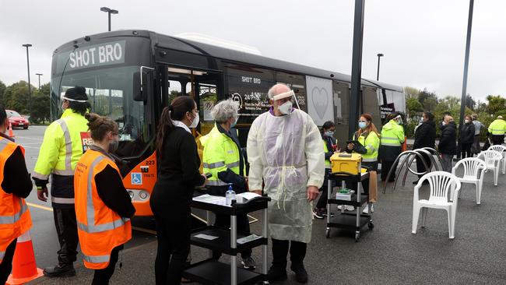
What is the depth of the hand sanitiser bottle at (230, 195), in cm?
366.5
